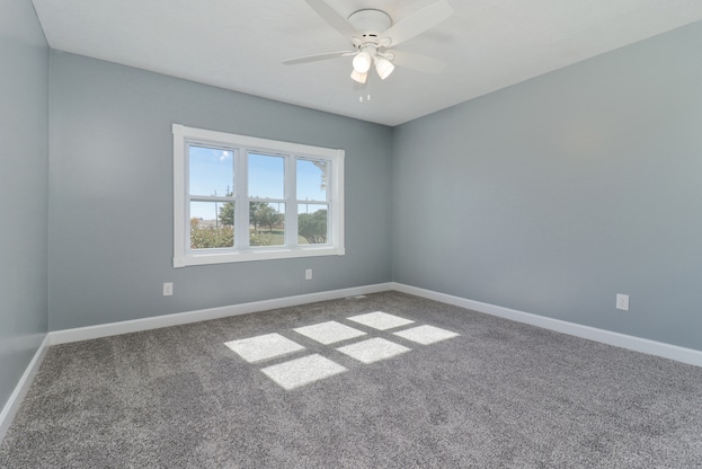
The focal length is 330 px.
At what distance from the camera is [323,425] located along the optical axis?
168 centimetres

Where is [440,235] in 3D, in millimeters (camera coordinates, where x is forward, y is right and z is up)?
(4299, 1151, -9)

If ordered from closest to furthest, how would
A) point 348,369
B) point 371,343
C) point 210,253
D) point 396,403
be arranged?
1. point 396,403
2. point 348,369
3. point 371,343
4. point 210,253

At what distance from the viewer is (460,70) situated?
10.2 ft

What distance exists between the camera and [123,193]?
9.98 feet

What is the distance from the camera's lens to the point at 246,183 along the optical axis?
3831 mm

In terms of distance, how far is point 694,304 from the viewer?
241cm

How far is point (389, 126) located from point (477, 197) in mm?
1831

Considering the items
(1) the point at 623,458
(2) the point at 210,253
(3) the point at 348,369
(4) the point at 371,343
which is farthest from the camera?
(2) the point at 210,253

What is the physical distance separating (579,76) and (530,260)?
175 cm

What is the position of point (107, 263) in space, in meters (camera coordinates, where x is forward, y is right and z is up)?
(2.98, -2.18, -0.26)

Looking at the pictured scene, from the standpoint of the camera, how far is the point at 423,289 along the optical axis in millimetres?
4520

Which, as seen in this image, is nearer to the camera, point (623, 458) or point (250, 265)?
point (623, 458)

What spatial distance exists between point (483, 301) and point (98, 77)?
439 cm

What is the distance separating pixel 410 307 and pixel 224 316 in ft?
6.92

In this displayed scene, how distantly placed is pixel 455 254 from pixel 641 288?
179 cm

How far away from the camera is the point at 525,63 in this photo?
2.99 m

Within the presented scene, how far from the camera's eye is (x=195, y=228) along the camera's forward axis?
355 cm

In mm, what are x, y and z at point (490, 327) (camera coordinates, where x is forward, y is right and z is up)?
(3254, 1369, -913)

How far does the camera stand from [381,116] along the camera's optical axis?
14.8ft

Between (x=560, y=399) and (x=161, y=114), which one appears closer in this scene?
(x=560, y=399)

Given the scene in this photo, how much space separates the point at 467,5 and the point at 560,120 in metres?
1.58
